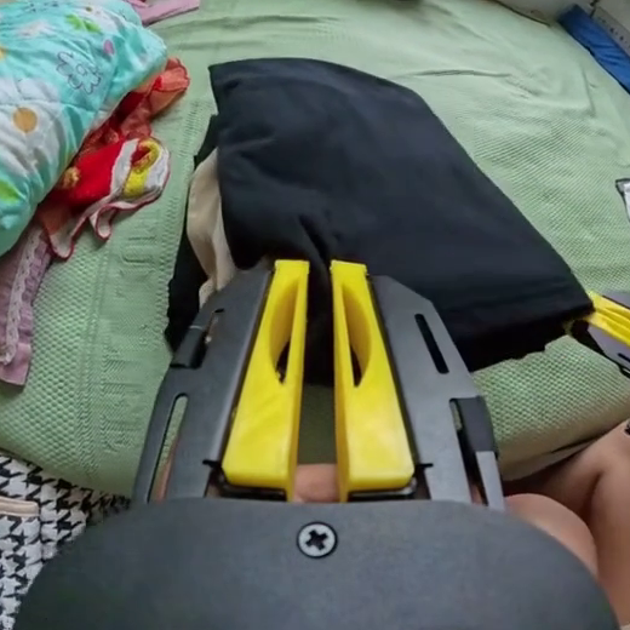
Q: What's the spatial distance between the surface at (492, 84) and the surface at (107, 315) in m?
A: 1.075
Q: What's the spatial distance between the surface at (104, 153) and the surface at (596, 176) in m?
A: 1.094
Q: What's the spatial distance between the surface at (87, 44) and the surface at (251, 39) in m?
A: 0.486
Q: Tell me how far into the scene the surface at (251, 39) sits, measured from the camera. Answer in m.
A: 0.678
Q: Which has more distance from the camera: the surface at (107, 315) or the surface at (596, 176)?
A: surface at (596, 176)
